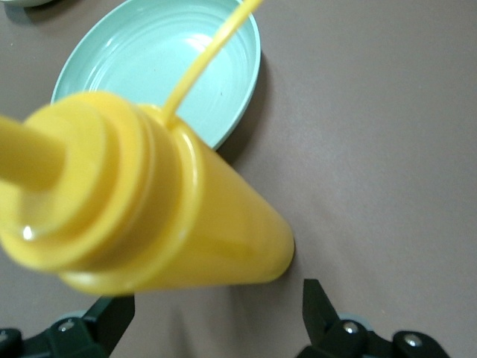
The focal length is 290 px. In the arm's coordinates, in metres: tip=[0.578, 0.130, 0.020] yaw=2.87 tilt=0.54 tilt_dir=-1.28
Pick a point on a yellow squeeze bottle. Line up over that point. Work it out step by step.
Yellow squeeze bottle: pixel (118, 203)
Where the gripper would land: (235, 284)
Error right in the picture ≈ 0.030 m (as if seen from straight overhead; perspective puts the point's pixel left of the landing spot)
Error up in the picture ≈ 0.015 m
Picture right, in the arm's axes = (cos(yaw), sin(yaw)) = (cos(2.87), sin(2.87)) = (-0.963, 0.268)
Picture up, in the arm's axes = (-sin(yaw), cos(yaw)) = (-0.268, -0.963)
Move = error right × picture right + error up × picture up = 0.030 × (-0.963, 0.268) + 0.015 × (-0.268, -0.963) = (-0.033, -0.006) m
New position = tip + move = (0.578, 0.130) + (-0.033, -0.006) = (0.545, 0.124) m
Distance to move = √((-0.033)² + (-0.006)²) = 0.034 m
Lined up before the move (within 0.02 m)? 0.034 ≥ 0.02, so no
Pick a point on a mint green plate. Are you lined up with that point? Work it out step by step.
Mint green plate: pixel (135, 55)
Where the gripper would land: (235, 284)
Error right in the picture ≈ -0.098 m
Error up in the picture ≈ 0.210 m
Picture right, in the arm's axes = (cos(yaw), sin(yaw)) = (cos(2.87), sin(2.87)) = (-0.963, 0.268)
Picture up, in the arm's axes = (-sin(yaw), cos(yaw)) = (-0.268, -0.963)
Move = error right × picture right + error up × picture up = -0.098 × (-0.963, 0.268) + 0.210 × (-0.268, -0.963) = (0.038, -0.228) m
New position = tip + move = (0.578, 0.130) + (0.038, -0.228) = (0.616, -0.098) m
Distance to move = √(0.038² + (-0.228)²) = 0.231 m
Lined up (within 0.02 m)? 0.231 ≥ 0.02, so no
